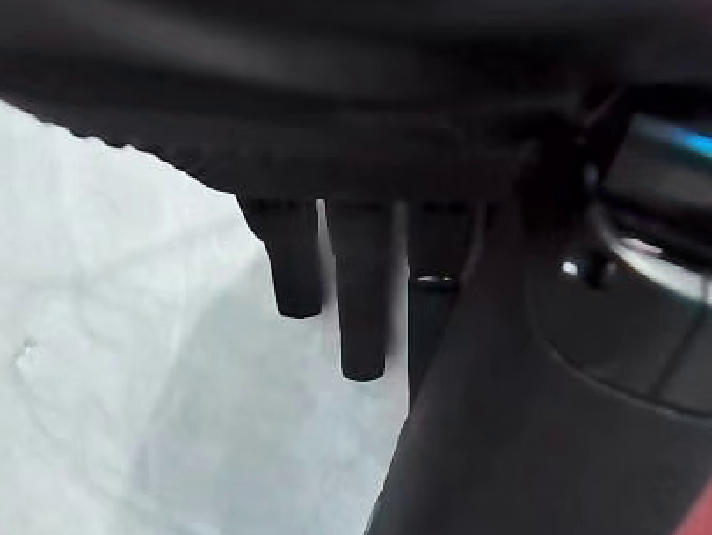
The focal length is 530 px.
Q: what's the gap in depth from point column 573, row 120 to point column 20, row 161
Write numbers in words.
A: eighteen centimetres
Q: Let me know the depth of point column 686, row 477. Write numbers in words.
A: five centimetres
Q: i need the depth for point column 357, row 437
Write numbers in words.
A: twenty centimetres
Q: Next, the distance between point column 686, row 477 and point column 255, row 261. Write numbers in words.
A: sixteen centimetres
Q: Out of point column 255, row 261 and point column 32, row 335, which one is the farther away?
A: point column 32, row 335
Q: depth from camera for point column 577, row 437
Write numbers in words.
A: five centimetres
Q: What is the distance between point column 577, row 437 and point column 32, row 335, measured point to point? Write numbers in words.
A: twenty-nine centimetres
Q: how far between point column 573, row 120 and point column 357, row 437
Write numbers in words.
A: seventeen centimetres
